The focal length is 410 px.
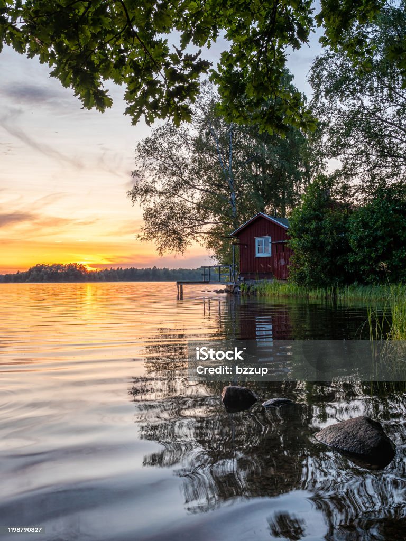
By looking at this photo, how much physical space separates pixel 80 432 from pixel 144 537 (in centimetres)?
146

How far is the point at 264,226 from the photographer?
108 ft

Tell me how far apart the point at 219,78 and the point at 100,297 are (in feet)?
79.7

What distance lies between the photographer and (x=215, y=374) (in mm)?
5270

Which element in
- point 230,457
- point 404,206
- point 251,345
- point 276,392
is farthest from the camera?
point 404,206

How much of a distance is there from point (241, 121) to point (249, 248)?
27.3m

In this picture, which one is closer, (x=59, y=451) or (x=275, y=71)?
(x=59, y=451)

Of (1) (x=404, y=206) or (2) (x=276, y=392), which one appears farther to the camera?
(1) (x=404, y=206)

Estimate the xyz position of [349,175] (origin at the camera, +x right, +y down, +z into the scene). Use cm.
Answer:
(937, -609, 2653)

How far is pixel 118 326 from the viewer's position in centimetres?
1047

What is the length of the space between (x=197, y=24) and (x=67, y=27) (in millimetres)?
1842

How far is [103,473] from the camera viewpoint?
8.32 ft

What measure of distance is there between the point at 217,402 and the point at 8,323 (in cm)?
978

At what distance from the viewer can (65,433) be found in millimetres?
3195

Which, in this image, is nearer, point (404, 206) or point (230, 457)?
point (230, 457)

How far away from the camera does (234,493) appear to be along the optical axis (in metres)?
2.31

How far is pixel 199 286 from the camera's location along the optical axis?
54000 mm

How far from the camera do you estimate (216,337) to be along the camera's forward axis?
8.23 metres

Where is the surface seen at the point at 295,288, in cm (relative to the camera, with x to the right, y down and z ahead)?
(546, 105, 2447)

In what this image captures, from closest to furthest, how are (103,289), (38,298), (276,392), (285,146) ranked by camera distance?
(276,392) < (38,298) < (285,146) < (103,289)

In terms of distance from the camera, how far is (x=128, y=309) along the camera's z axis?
16812 mm

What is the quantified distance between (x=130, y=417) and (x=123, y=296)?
89.3 feet

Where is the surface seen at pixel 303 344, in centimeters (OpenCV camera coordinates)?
(181, 134, 746)
